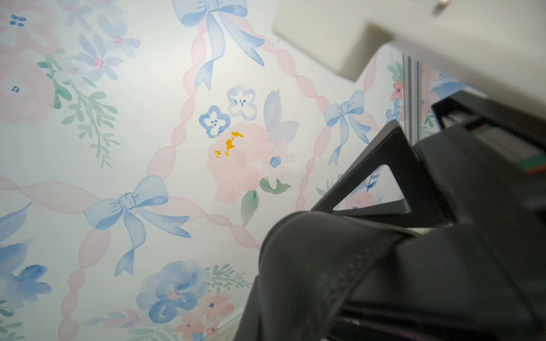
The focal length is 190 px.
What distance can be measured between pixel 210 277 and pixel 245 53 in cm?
49.3

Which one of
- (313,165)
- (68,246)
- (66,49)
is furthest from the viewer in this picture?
(313,165)

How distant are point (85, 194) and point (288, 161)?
41.7 cm

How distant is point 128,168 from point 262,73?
0.330 metres

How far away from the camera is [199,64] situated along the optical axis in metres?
0.375

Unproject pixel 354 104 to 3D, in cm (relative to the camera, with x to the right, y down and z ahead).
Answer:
(24.3, -18.2, 53.9)

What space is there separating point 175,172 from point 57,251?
0.788 feet

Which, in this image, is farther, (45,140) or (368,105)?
(368,105)

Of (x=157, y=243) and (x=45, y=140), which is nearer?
(x=45, y=140)

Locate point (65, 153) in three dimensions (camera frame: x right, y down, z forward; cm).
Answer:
(-34.7, -3.3, 32.5)

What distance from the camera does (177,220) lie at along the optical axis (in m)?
0.416

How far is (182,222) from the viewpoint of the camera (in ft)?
1.383

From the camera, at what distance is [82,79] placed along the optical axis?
31.5 centimetres

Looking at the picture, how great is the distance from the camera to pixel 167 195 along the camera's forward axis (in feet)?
1.309

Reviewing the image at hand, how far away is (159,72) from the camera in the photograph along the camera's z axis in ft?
1.160

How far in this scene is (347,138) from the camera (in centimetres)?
55.3

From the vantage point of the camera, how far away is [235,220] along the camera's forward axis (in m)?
0.469
